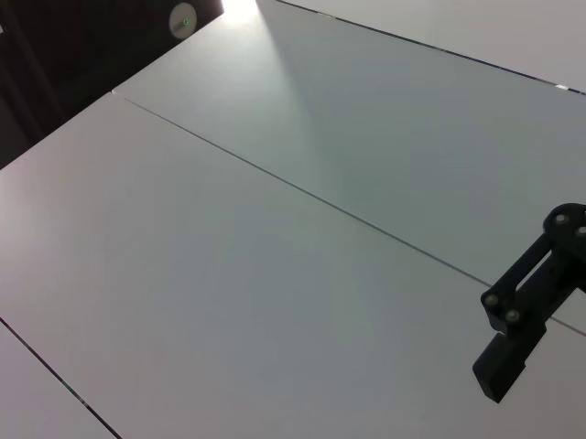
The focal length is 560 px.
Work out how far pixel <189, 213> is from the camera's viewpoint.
76.6 centimetres.
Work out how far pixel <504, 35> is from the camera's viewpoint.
83.5 centimetres.
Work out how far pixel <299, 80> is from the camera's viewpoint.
92.8 centimetres.
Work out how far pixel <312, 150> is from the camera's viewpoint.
81.5 centimetres.
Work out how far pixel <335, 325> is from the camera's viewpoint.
62.4 centimetres.
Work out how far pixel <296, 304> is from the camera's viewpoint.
64.9 centimetres.
